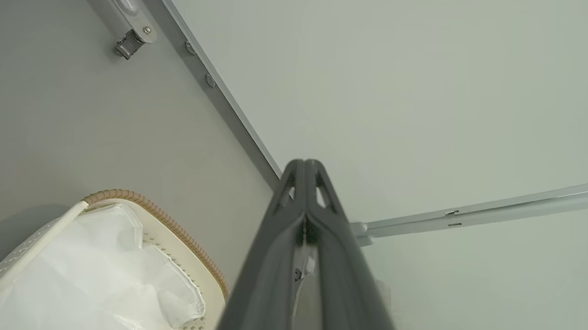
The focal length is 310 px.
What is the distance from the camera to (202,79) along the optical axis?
0.79 m

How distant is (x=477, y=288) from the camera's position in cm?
99.6

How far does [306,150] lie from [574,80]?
57.0 cm

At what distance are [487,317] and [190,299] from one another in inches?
43.04

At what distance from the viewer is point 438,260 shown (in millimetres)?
954

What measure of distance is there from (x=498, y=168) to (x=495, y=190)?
7.1cm

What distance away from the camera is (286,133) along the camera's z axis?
775 mm

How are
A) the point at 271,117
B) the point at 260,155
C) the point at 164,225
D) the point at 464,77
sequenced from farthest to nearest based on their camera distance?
the point at 260,155, the point at 271,117, the point at 464,77, the point at 164,225

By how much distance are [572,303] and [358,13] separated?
1135 millimetres

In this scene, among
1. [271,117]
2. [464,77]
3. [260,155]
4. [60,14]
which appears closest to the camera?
[60,14]

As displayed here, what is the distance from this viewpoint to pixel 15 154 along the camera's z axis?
407 millimetres

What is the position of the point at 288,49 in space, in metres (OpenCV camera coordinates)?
(-0.010, -0.249, 0.639)

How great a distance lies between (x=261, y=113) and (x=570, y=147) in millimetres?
701

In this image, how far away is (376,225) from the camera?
2.994 feet

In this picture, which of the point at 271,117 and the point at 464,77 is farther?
the point at 271,117

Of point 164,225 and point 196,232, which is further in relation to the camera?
point 196,232

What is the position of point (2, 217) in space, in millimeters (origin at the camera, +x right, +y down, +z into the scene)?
(-375, 68, 379)

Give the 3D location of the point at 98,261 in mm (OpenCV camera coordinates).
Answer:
(-268, 133, 418)

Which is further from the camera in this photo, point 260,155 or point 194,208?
point 260,155

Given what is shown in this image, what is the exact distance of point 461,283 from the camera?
99.5 cm

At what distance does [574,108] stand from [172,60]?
34.32 inches

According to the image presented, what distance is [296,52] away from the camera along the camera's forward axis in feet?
2.10

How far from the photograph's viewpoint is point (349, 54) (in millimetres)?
618
